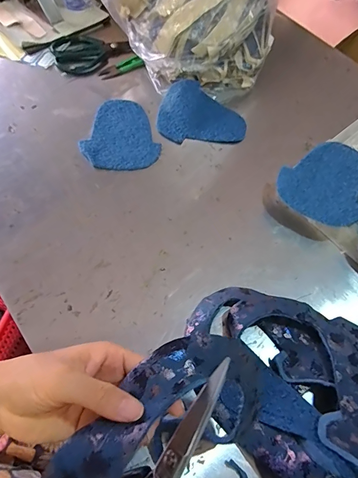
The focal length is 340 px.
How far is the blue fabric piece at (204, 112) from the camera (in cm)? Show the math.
Endpoints: (156, 123), (246, 123)
Real span ≈ 15.6 cm
Span in pixels = 246 - 156 = 90 px
Distance from the camera = focal length × real span / span in pixels = 340 × 15.6 / 90 = 58.9 cm
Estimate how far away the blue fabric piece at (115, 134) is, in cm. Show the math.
Endpoints: (79, 144), (161, 145)
Real span ≈ 13.7 cm
Span in pixels = √((161 - 79)² + (145 - 144)²) = 82 px
Distance from the camera = focal length × real span / span in pixels = 340 × 13.7 / 82 = 56.8 cm
